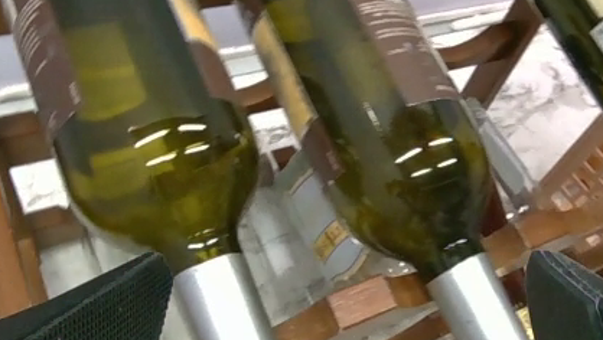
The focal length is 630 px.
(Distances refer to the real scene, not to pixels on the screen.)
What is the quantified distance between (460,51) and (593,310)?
1.478 ft

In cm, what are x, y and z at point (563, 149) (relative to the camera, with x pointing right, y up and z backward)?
(29.4, 2.4, -67.0)

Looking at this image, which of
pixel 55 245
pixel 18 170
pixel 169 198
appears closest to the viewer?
pixel 169 198

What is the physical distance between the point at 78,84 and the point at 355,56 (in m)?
0.106

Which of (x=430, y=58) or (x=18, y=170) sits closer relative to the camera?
(x=430, y=58)

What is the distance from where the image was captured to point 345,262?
46.8cm

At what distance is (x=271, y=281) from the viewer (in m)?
0.517

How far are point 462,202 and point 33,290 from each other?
6.51 inches

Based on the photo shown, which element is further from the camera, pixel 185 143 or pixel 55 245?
pixel 55 245

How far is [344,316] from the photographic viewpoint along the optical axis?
230 mm

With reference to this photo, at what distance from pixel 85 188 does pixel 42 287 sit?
46 mm

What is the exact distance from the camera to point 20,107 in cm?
58.0

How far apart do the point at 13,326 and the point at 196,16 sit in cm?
18.1

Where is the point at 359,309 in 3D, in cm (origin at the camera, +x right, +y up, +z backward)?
(2.2, -5.2, -23.2)

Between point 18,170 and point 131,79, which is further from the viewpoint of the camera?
point 18,170

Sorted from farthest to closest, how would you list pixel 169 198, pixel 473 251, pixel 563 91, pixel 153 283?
pixel 563 91 → pixel 473 251 → pixel 169 198 → pixel 153 283

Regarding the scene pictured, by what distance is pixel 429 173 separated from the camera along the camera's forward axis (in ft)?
0.807

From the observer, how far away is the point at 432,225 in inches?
9.74

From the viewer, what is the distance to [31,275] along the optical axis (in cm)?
24.2

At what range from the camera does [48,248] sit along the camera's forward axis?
19.39 inches

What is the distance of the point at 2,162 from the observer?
27.3cm

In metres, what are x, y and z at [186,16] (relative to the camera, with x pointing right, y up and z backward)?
(-0.044, 0.060, -0.252)

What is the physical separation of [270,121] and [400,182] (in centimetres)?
37.4
